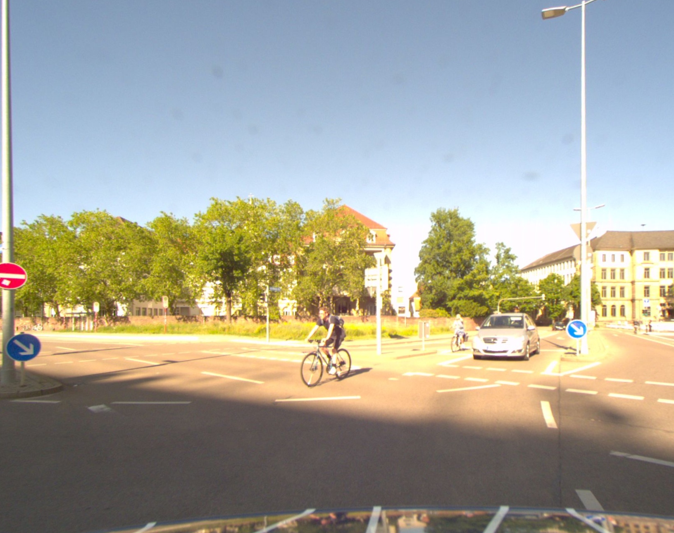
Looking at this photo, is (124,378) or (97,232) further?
(97,232)

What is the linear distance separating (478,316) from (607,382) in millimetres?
56358

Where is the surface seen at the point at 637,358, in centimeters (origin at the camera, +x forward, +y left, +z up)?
(1192, -1068, -318)

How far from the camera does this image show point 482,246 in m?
66.0

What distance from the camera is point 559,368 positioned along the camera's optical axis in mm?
9993

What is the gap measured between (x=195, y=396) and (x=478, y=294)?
2265 inches

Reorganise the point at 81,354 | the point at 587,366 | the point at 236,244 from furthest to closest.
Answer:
the point at 236,244 > the point at 81,354 > the point at 587,366

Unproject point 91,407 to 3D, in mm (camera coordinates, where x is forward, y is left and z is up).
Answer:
(7306, 4536, -2676)

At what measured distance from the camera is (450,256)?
6690 cm

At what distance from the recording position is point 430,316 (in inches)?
2184

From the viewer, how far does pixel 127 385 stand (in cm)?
960

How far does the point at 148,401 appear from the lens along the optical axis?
763 cm

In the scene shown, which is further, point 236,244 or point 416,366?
point 236,244

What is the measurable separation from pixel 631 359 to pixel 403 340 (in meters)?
16.5

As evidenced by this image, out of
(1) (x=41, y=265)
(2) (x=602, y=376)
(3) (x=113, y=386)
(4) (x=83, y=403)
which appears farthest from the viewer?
(1) (x=41, y=265)

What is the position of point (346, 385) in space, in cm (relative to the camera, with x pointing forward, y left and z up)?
(827, -26, -270)

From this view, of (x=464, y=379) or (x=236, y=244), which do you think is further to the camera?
(x=236, y=244)

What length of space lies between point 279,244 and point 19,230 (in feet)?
148

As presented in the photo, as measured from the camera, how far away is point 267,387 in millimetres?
8547

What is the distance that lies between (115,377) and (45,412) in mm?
4009

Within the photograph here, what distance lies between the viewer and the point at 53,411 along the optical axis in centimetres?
720

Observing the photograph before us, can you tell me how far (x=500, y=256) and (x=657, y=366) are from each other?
57.6 m

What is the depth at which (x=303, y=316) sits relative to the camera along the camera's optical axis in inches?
2155
